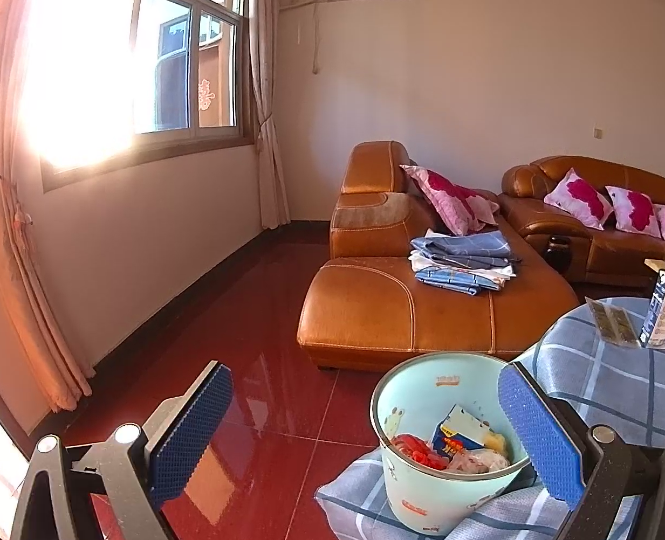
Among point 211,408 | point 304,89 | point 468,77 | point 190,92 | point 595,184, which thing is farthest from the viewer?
point 304,89

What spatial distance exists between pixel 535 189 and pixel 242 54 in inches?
98.14

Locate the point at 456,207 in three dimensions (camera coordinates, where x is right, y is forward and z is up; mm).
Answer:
(610, 1551, 311)

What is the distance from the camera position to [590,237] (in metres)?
1.604

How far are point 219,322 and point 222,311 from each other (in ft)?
0.358

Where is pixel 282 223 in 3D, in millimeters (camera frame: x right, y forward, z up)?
(-441, 2882, 402)

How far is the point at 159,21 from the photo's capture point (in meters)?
1.301

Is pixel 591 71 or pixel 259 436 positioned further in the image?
pixel 591 71

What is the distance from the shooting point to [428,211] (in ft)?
5.207

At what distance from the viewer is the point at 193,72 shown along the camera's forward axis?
1.687 meters

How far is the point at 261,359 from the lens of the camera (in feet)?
4.494

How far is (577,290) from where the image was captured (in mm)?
1678

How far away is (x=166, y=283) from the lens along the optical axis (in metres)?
1.670

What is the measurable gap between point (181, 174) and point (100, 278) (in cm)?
78.5

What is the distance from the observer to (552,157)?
2202mm

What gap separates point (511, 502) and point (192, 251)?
6.467ft

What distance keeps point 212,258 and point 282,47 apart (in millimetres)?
1943

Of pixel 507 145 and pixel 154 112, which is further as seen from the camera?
pixel 507 145

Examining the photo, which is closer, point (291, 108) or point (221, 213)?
point (221, 213)

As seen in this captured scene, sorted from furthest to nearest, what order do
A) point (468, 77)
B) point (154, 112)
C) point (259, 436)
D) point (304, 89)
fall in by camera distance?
point (304, 89)
point (468, 77)
point (154, 112)
point (259, 436)

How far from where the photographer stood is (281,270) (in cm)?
223.9

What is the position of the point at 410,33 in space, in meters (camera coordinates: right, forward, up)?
(0.592, 2.202, 1.977)

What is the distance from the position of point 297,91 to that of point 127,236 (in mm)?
1956
